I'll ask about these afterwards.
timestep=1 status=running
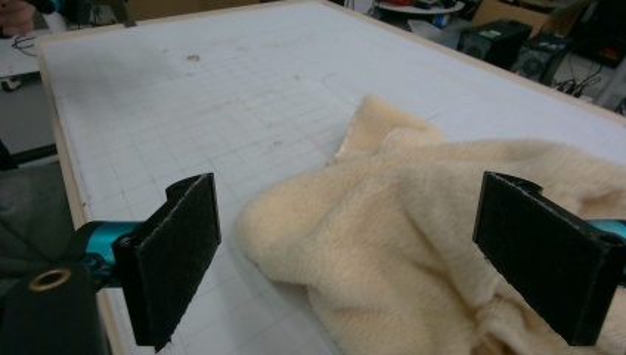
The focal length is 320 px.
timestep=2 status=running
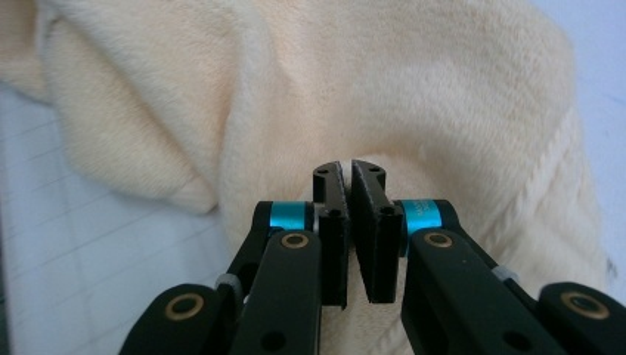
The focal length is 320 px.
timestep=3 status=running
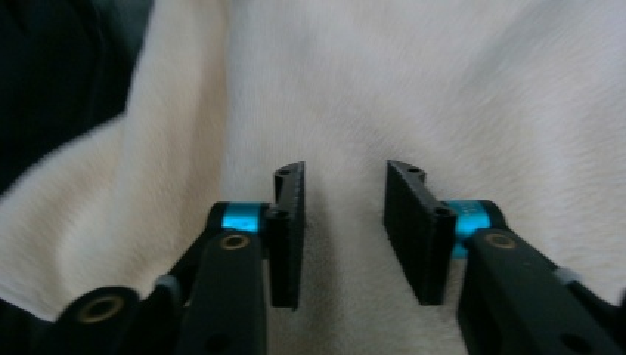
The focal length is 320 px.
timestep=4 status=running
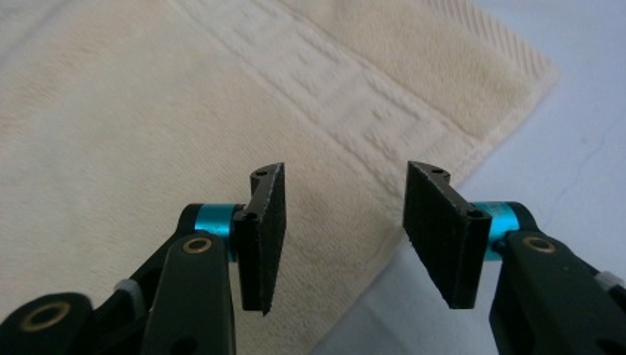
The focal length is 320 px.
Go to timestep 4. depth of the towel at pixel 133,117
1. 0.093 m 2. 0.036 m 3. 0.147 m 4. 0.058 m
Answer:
3
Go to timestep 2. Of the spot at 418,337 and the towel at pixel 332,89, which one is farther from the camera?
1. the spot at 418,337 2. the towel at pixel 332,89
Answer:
2
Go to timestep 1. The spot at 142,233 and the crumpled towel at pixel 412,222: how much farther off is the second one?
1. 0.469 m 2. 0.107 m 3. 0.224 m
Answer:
2
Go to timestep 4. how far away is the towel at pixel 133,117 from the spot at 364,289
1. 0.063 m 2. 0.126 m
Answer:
2
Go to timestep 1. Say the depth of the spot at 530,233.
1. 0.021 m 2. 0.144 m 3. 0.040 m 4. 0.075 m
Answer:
4
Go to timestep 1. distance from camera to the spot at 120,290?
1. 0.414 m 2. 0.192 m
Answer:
2
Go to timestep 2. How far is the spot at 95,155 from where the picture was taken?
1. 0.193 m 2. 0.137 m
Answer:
2
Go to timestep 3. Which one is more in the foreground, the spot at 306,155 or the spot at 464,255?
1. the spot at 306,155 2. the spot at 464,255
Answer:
2
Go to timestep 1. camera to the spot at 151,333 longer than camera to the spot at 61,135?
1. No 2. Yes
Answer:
1
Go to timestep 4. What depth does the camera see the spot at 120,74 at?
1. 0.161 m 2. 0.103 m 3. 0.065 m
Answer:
1
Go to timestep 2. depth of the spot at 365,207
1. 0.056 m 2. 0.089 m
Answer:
2
